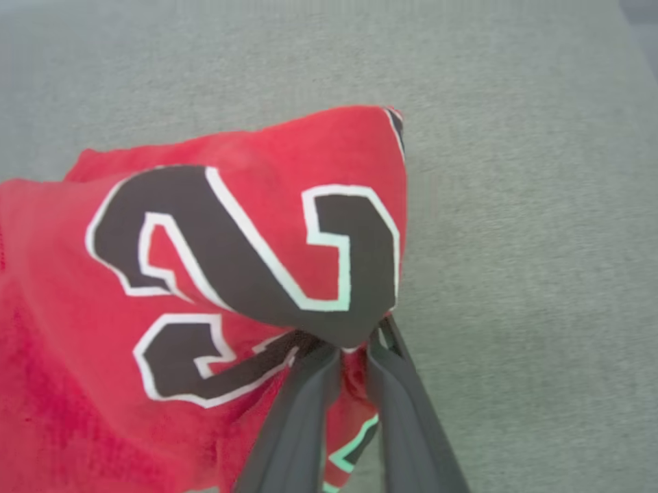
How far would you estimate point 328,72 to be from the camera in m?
0.219

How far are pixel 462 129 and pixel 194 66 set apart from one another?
0.183m

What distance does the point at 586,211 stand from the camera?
182 mm

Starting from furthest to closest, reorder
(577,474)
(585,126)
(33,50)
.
(33,50) > (585,126) > (577,474)

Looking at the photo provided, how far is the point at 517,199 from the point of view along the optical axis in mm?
187

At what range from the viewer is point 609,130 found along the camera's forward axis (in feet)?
0.647

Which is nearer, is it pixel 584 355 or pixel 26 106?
pixel 584 355

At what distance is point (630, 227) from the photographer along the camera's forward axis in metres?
0.176

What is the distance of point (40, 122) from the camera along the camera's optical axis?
0.754ft

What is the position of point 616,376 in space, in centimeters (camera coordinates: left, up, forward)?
(-14.2, -6.5, 15.5)

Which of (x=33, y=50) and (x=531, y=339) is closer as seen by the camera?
(x=531, y=339)

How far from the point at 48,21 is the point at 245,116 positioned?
0.716ft

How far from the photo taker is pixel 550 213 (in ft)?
0.603

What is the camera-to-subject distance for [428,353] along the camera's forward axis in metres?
0.165

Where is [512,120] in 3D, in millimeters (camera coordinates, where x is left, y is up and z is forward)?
(-115, 80, 204)

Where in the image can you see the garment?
(42, 383)

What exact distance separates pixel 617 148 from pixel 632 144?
11 mm

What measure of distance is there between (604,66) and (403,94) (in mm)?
144
